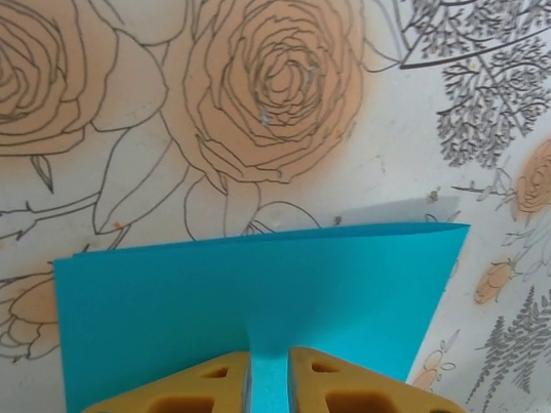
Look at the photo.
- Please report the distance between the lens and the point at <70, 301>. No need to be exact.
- It's 7 cm away.
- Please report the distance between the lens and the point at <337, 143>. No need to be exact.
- It's 8 cm away.
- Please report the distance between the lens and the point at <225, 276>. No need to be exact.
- It's 8 cm away.
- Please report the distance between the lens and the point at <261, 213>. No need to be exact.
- It's 8 cm away.
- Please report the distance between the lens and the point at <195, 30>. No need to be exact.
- It's 6 cm away.
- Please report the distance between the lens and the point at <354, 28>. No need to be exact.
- It's 8 cm away.
